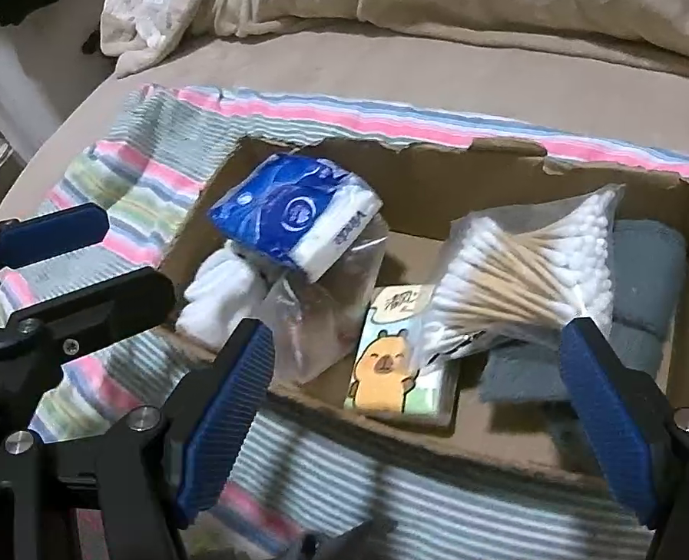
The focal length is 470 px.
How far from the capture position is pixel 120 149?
40.2 centimetres

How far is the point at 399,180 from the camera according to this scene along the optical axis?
24.0 centimetres

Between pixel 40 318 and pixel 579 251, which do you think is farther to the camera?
pixel 579 251

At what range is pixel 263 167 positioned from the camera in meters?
0.25

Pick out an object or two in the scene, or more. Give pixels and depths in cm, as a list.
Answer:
- yellow cartoon tissue packet [397,356]: 20.8 cm
- blue tissue pack [293,221]: 21.6 cm

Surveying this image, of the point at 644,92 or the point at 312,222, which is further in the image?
the point at 644,92

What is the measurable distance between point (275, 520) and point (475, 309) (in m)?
0.15

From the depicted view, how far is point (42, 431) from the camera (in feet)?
0.84

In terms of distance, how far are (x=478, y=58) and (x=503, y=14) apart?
0.162 ft

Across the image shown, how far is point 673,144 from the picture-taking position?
27.3cm

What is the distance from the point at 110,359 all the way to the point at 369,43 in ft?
1.29

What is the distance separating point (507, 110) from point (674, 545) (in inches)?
13.95

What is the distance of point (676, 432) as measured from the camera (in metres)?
0.07

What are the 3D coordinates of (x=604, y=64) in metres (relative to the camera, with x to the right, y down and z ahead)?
(0.223, -0.181, 0.332)

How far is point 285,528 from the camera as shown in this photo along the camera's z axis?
0.23m

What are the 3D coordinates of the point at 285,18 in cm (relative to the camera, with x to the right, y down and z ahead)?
(-8.3, -31.7, 51.7)

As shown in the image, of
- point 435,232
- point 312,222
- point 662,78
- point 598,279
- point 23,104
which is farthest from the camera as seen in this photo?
point 23,104

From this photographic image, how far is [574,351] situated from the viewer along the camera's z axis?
10.3cm
